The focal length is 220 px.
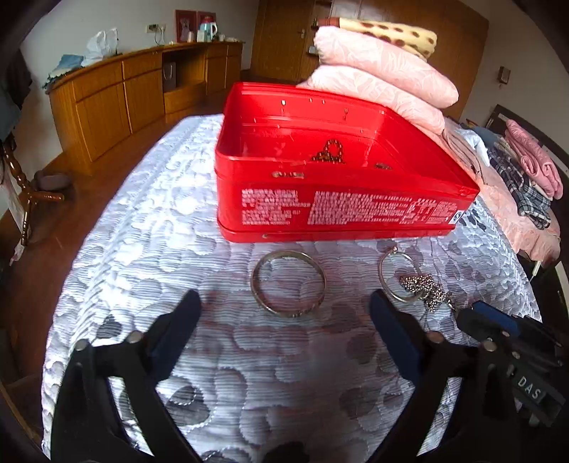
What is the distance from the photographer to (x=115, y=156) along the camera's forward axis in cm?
105.7

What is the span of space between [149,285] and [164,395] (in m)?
0.072

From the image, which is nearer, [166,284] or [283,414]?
[283,414]

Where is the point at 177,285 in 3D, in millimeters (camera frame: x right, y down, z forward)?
(-70, 33, 126)

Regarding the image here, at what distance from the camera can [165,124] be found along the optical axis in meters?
1.392

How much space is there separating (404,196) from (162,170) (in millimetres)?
229

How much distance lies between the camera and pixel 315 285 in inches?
5.58

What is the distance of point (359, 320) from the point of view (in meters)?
0.128

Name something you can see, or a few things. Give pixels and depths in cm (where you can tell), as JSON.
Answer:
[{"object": "red tin", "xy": [341, 210], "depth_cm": 14.5}, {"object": "beaded chain", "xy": [426, 286]}]

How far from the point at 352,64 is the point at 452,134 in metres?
0.537

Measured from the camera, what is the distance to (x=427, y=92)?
614 mm

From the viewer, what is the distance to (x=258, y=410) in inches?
3.38

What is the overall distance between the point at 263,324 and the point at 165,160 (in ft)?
0.684

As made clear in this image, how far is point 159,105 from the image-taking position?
1257mm

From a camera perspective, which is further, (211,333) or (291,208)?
(291,208)

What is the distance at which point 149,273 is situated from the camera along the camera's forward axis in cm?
12.7

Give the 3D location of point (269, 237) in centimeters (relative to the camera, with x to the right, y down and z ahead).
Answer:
(-1.2, 0.2, 15.4)
